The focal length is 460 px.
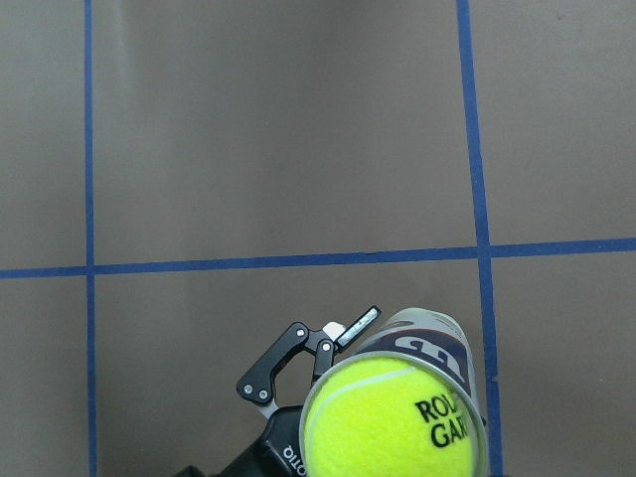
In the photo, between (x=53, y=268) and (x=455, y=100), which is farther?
(x=53, y=268)

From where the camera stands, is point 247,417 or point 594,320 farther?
point 247,417

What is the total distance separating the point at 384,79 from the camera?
41.2 centimetres

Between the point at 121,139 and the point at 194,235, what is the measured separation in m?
0.138

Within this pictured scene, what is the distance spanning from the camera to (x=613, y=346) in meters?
0.349

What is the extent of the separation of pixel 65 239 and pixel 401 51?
0.406 metres

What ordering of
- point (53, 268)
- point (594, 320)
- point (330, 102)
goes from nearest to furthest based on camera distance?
1. point (594, 320)
2. point (330, 102)
3. point (53, 268)

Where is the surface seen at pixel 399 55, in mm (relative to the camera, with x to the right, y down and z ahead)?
(73, -162, 409)

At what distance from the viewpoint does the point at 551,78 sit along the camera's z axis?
1.218ft

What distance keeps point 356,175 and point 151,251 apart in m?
0.227

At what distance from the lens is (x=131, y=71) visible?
49.2 cm

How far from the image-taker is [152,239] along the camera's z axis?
1.557 feet

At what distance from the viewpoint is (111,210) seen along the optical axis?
0.491 metres

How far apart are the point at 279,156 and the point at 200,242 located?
11.8 centimetres

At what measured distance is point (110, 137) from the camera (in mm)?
496

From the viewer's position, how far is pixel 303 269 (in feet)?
1.394

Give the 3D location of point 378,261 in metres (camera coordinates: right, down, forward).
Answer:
(0.053, 0.022, 0.405)

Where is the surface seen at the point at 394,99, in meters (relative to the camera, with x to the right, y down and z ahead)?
(0.068, -0.122, 0.408)

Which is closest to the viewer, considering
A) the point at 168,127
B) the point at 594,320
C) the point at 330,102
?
the point at 594,320

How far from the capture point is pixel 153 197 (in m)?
0.477

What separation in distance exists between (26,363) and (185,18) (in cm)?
41.8

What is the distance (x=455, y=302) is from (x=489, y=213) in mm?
80

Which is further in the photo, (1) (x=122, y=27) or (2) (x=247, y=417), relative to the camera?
(1) (x=122, y=27)
